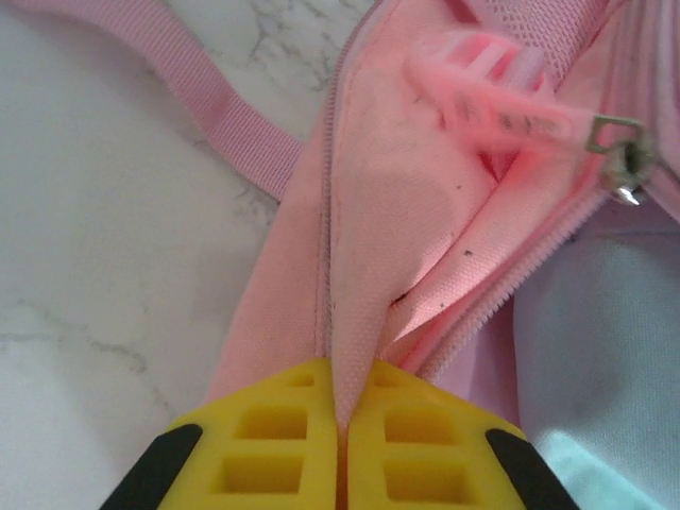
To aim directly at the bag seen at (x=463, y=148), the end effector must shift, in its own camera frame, up.
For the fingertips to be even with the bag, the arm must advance 2 inches.
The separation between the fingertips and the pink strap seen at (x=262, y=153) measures 4 inches.
